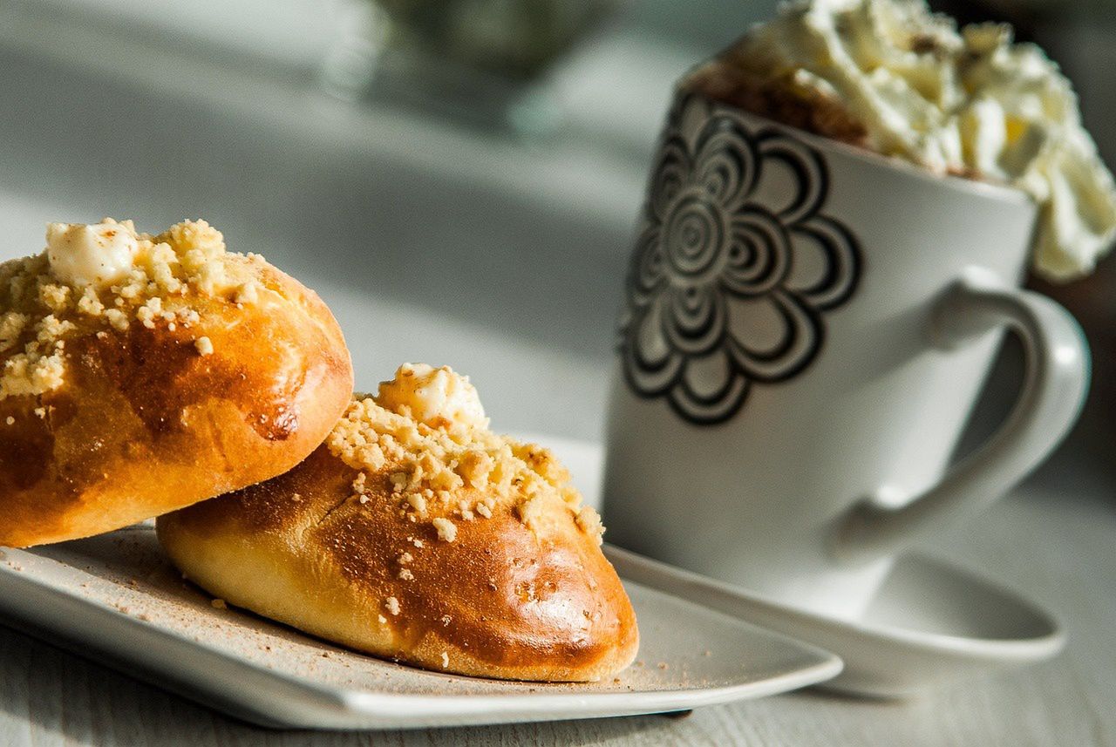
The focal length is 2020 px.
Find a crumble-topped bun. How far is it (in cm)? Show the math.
Pixel: (421, 546)
Opposite edges: (159, 519), (622, 586)
Span in the image = sqrt((622 - 159)^2 + (586 - 519)^2) = 468 px
True span: about 8.5 cm
Distance from the camera = focal length * true span / span in the image = 2020 * 8.5 / 468 = 36.7 cm
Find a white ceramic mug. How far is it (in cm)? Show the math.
Pixel: (818, 356)
Opposite edges: (738, 580), (889, 160)
Span in the image = sqrt((889 - 738)^2 + (580 - 160)^2) = 446 px
True span: about 10.5 cm
Distance from the camera = focal length * true span / span in the image = 2020 * 10.5 / 446 = 47.6 cm
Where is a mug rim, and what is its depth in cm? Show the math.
Pixel: (883, 159)
Opposite edges: (676, 91), (1037, 205)
Span in the image = sqrt((1037 - 676)^2 + (205 - 91)^2) = 379 px
True span: about 8.7 cm
Distance from the camera = focal length * true span / span in the image = 2020 * 8.7 / 379 = 46.4 cm
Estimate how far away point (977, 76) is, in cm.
47.6
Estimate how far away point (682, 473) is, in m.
0.489
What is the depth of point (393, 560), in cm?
36.6
